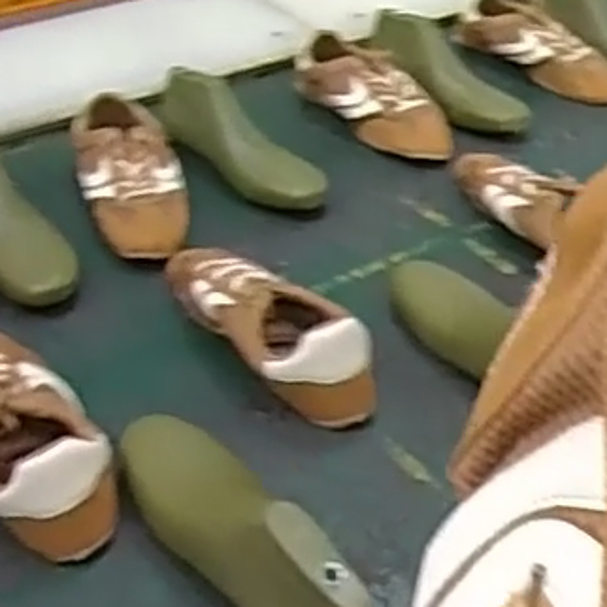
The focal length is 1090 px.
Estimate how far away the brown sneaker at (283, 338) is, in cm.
99.5
